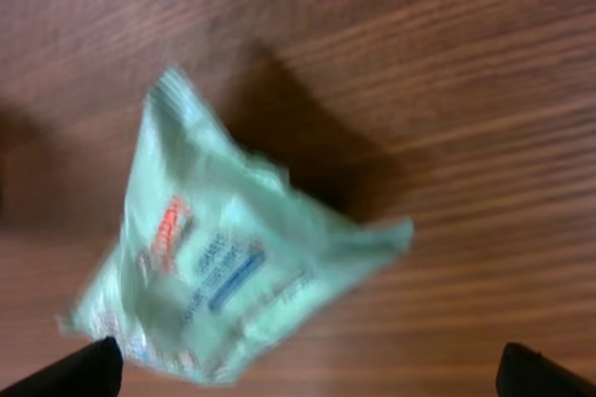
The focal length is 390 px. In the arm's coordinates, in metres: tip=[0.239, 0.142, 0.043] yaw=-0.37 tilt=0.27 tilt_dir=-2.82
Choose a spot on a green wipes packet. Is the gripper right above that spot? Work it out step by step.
Green wipes packet: at (236, 255)
Going straight down, the gripper lands at: (327, 286)
Error right in the picture ~ -0.026 m
Error up in the picture ~ 0.009 m
Picture right, in the arm's axes = (cos(yaw), sin(yaw)) = (cos(-0.37), sin(-0.37)) = (0.932, -0.362)
Picture up, in the arm's axes = (-sin(yaw), cos(yaw)) = (0.362, 0.932)
Move = error right * picture right + error up * picture up = -0.026 * (0.932, -0.362) + 0.009 * (0.362, 0.932) = (-0.021, 0.018) m
Goal = tip + move = (0.239, 0.142) + (-0.021, 0.018) = (0.218, 0.160) m
Length of the move = sqrt((-0.021)**2 + 0.018**2) = 0.028 m
Lined up (within 0.02 m)? 0.028 >= 0.02, so no
